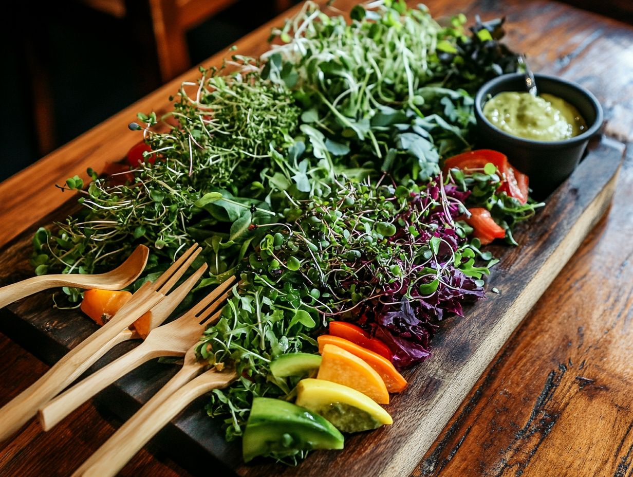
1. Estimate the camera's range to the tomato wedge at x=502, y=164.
635 mm
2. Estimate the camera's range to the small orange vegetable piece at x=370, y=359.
521 mm
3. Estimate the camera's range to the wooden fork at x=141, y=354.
509 mm
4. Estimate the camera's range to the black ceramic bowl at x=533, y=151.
632 mm
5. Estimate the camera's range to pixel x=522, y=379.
566 mm
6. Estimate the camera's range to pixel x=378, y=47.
746 mm
